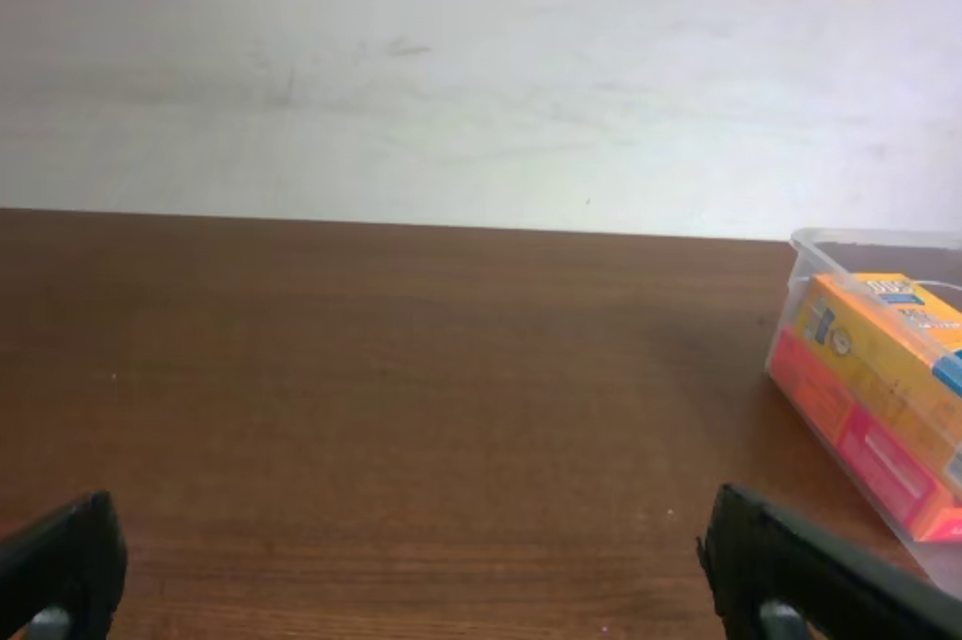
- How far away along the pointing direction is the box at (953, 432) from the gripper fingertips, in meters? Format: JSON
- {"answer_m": 0.150}
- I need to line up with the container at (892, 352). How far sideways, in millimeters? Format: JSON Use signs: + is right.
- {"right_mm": 245}
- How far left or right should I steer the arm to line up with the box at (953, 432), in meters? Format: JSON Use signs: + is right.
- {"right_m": 0.245}
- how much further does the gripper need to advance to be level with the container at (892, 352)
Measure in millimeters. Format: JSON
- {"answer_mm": 197}
